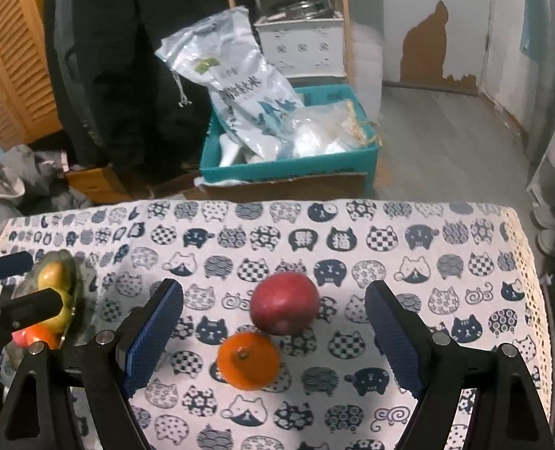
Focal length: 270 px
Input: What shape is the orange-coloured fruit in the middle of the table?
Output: Round
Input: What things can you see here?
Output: I can see a red fruit, an orange fruit, a bowl of fruit, a patterned tablecloth, a teal bin with plastic bags, a white box, dark clothing and black gripper parts.
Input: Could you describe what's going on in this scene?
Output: A gripper's dark jaws reach over a table covered in a patterned cloth, with a red fruit and an orange fruit between them. A bowl of fruit sits at the left, partly hidden by another dark gripper-like part. Behind the table are a teal bin holding plastic bags, a white box and some dark clothing.
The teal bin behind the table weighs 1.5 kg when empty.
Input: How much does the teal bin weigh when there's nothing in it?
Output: 1.5 kg
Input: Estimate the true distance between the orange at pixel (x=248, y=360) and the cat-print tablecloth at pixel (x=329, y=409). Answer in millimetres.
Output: About 103 mm.
